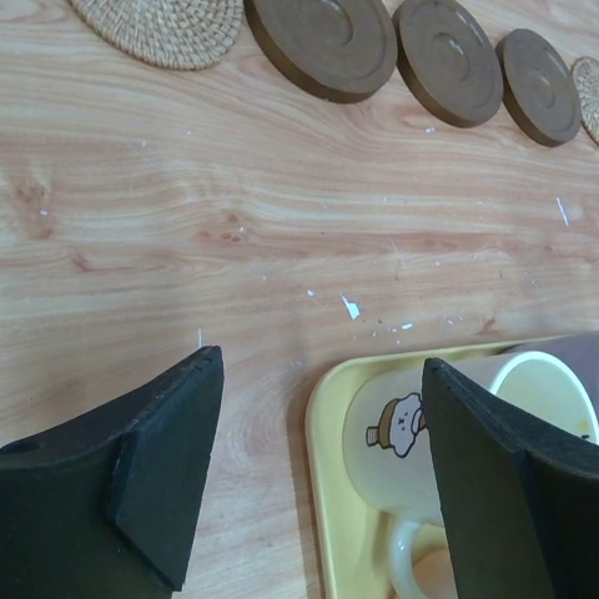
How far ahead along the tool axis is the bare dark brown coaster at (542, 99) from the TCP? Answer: 34.1 cm.
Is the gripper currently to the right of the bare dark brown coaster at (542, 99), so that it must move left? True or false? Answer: False.
